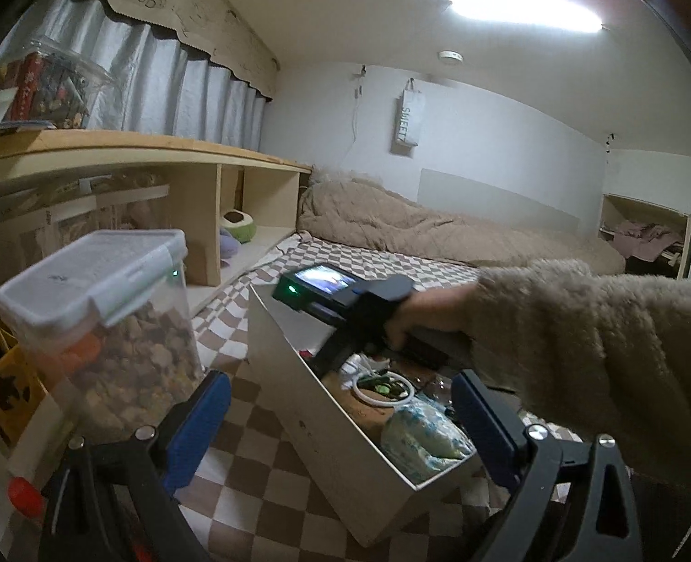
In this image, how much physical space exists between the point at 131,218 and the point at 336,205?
87.3cm

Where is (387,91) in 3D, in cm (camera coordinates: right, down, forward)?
(22.8, -101.6, 125.3)

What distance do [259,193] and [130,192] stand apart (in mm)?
848

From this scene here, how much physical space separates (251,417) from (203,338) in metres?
0.175

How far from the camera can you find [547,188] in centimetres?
134.7

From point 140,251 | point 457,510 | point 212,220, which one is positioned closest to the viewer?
point 140,251

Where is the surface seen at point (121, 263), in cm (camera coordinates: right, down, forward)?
(-13.5, -1.3, 13.0)

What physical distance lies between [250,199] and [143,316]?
1.106 metres

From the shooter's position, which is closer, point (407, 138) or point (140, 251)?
point (140, 251)

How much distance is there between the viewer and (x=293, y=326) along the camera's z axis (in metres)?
0.408

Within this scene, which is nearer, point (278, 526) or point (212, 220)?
point (278, 526)

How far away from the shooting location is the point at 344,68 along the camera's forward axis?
121.3 centimetres

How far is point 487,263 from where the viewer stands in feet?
3.862

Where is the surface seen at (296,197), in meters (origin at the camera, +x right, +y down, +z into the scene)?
(-0.205, -0.354, 1.141)

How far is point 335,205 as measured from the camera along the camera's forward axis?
117.4 centimetres

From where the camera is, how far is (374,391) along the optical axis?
349mm

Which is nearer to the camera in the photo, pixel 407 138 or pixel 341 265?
pixel 341 265

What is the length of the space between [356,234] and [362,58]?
0.979 meters

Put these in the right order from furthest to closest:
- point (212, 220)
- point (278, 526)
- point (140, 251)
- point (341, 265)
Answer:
point (341, 265)
point (212, 220)
point (278, 526)
point (140, 251)

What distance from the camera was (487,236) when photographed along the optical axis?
48.08 inches

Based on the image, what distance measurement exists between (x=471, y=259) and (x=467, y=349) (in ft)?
3.626

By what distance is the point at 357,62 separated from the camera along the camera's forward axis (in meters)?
1.191

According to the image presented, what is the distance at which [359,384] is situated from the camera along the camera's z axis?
1.158 feet
